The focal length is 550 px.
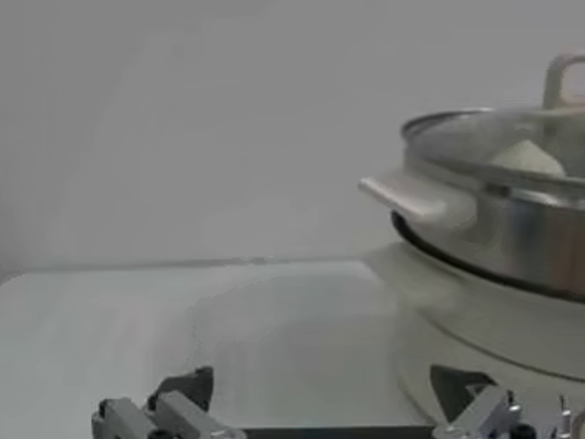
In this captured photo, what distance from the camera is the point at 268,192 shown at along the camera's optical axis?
707mm

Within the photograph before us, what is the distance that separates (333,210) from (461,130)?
32.5 cm

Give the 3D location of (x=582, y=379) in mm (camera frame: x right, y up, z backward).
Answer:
(183, -101, -335)

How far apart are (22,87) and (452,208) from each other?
1.751 ft

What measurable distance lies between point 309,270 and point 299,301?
8.5cm

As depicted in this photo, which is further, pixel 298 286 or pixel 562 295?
pixel 298 286

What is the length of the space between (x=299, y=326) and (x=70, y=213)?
33.6 centimetres

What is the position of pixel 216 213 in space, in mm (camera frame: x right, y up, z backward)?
(-98, 7, -711)

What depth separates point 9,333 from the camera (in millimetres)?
558

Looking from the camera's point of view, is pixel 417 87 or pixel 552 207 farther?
pixel 417 87

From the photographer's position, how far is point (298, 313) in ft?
1.971

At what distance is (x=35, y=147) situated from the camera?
665 millimetres

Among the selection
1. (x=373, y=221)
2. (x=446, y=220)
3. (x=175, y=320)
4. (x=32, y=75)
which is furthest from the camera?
(x=373, y=221)

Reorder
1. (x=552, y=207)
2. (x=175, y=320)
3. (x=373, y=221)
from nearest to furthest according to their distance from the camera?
(x=552, y=207)
(x=175, y=320)
(x=373, y=221)

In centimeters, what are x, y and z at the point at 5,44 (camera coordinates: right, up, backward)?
(-32.4, 19.7, -62.6)

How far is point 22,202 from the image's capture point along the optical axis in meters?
0.685

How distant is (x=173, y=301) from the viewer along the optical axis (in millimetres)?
626

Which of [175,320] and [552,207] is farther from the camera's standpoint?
[175,320]

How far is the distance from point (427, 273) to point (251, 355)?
0.218 m

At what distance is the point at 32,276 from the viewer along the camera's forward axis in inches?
27.16

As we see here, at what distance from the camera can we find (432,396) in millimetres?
412

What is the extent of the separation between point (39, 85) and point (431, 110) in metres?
0.471

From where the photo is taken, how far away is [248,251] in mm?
730
